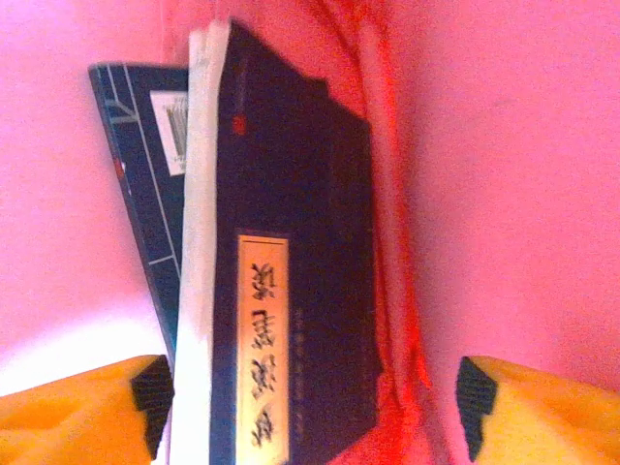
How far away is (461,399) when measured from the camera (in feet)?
0.305

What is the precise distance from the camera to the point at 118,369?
81mm

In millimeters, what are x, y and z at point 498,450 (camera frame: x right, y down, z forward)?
(38, 43, 76)

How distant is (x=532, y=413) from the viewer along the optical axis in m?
0.066

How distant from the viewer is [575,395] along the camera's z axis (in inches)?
2.82

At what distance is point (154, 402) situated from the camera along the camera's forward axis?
3.35 inches

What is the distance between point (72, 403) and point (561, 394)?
92mm

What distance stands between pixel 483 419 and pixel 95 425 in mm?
76

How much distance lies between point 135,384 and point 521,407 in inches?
2.90

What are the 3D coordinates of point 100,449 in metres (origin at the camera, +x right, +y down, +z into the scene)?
(-0.035, 0.036, 0.064)

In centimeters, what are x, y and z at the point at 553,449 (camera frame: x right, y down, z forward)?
(3.9, 3.4, 6.0)

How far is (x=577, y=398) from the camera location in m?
0.071

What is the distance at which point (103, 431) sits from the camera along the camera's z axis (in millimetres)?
65

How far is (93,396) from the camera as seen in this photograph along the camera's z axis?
0.229 ft

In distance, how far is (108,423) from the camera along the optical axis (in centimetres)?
6.7
